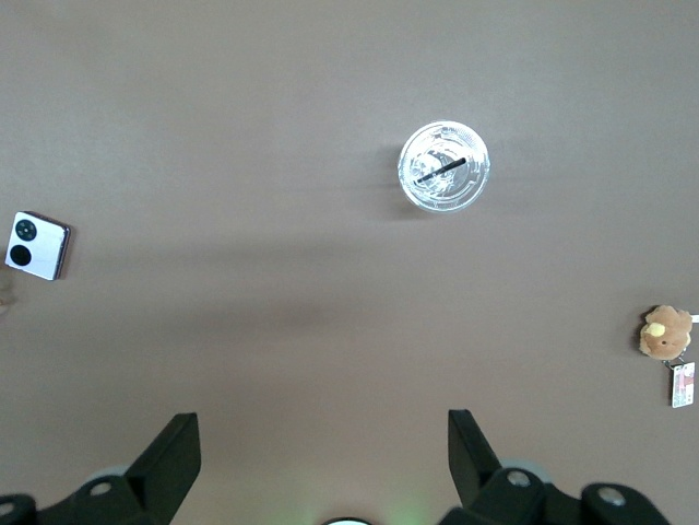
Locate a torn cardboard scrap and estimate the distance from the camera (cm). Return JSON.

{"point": null, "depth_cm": null}

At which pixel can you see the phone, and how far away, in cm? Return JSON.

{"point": [38, 245], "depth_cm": 61.5}

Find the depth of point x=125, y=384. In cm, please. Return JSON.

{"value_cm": 67.3}

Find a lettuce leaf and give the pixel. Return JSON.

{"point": null}

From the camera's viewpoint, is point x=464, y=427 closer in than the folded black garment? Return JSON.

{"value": null}

